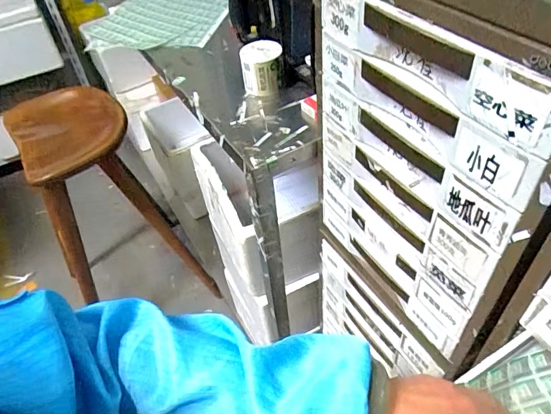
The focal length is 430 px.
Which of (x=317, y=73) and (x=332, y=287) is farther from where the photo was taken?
(x=332, y=287)

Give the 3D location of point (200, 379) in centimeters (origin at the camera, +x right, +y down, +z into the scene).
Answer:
(-5.5, 12.8, 31.6)

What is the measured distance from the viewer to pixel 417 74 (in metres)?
0.391

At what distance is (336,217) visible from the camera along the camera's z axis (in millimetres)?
634

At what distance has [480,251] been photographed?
39.3 cm

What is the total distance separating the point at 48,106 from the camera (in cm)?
116.7

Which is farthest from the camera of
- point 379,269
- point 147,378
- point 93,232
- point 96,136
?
point 93,232

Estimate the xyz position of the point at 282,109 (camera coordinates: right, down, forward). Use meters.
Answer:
(0.011, -0.153, 0.669)

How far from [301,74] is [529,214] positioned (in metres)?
0.475

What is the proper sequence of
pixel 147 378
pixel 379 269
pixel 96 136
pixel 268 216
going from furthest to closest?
1. pixel 96 136
2. pixel 268 216
3. pixel 379 269
4. pixel 147 378

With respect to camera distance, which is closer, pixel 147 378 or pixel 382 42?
pixel 147 378

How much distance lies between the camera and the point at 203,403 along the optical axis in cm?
31.4

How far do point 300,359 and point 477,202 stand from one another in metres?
0.201

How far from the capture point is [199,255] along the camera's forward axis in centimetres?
166.5

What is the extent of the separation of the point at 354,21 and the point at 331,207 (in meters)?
0.278

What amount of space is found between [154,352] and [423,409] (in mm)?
200

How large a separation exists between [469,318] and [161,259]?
1.448 m

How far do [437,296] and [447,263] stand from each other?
0.214ft

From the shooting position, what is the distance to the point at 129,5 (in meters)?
1.034

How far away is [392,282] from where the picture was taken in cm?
57.5

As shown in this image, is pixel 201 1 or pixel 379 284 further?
pixel 201 1

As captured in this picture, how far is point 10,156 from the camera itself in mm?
1985

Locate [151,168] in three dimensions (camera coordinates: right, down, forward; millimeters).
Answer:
(-571, -175, 1957)
